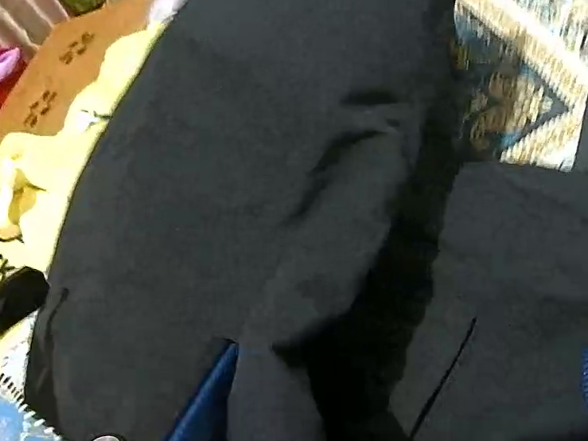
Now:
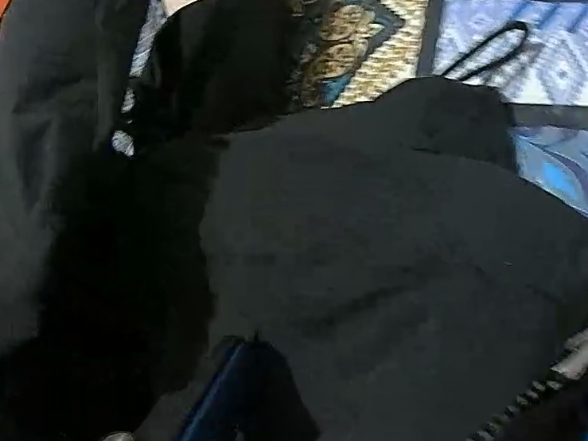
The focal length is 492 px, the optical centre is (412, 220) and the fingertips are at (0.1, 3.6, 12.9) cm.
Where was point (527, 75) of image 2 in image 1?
out of view
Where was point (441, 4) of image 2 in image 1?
out of view
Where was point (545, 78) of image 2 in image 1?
out of view
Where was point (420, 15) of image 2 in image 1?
[580, 107]
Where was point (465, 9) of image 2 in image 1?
out of view
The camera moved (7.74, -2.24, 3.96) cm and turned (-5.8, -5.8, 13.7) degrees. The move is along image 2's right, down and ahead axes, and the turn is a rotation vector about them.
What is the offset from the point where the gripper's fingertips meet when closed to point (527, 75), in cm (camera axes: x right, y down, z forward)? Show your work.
Match in image 1: out of view, so can't triangulate
Depth by eye ≈ 13.6 cm
Right of the camera ≈ 3.3 cm
Down from the camera ≈ -4.2 cm
From the fingertips = (right, down, depth) - fingertips = (3.3, -4.2, 13.6) - (0.1, 3.6, 12.9) = (3.2, -7.8, 0.7) cm
If I closed now, would that point be between the fingertips? no
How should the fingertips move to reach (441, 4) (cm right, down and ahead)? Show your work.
Match in image 1: out of view, so can't triangulate
Depth by eye ≈ 15.1 cm
Right of the camera ≈ 1.0 cm
Down from the camera ≈ -7.1 cm
From the fingertips = (right, down, depth) - fingertips = (1.0, -7.1, 15.1) - (0.1, 3.6, 12.9) = (0.9, -10.7, 2.2) cm
If I closed now, would that point be between the fingertips? no
